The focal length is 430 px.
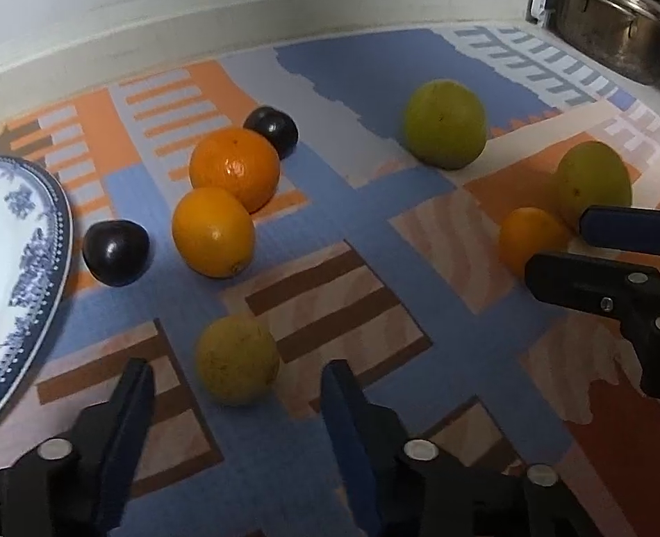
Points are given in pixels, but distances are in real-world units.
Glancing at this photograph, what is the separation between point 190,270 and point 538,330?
5.87 inches

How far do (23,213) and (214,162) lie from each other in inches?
3.98

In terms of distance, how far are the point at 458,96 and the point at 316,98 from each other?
0.343 ft

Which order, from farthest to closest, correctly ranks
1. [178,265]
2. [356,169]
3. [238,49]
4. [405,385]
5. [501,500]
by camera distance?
[238,49]
[356,169]
[178,265]
[405,385]
[501,500]

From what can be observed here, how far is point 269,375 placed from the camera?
0.127 metres

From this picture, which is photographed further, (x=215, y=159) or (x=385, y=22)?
(x=385, y=22)

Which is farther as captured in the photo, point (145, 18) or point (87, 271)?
point (145, 18)

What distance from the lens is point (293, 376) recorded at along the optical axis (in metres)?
0.144

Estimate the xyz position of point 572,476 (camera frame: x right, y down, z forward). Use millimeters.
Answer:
(94, 74, 126)

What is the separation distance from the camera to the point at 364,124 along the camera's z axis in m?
0.255

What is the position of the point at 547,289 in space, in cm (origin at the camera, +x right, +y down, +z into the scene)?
(8.0, 0.8, 14.1)

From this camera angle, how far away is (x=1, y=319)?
0.132 meters

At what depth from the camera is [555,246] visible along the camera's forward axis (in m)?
0.168

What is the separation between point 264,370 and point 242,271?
5.6 centimetres

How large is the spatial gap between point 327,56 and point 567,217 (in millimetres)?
223

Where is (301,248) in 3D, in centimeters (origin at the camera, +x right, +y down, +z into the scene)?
(-1.2, -0.8, 18.2)

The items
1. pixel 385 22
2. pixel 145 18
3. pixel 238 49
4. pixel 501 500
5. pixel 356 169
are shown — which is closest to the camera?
pixel 501 500

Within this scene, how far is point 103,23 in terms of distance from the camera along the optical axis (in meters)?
0.255

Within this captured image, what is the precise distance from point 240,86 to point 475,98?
0.162m

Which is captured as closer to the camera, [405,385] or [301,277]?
[405,385]

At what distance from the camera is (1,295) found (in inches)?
5.54

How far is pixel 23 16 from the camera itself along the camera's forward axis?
0.211m

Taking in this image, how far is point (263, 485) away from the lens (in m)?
0.118
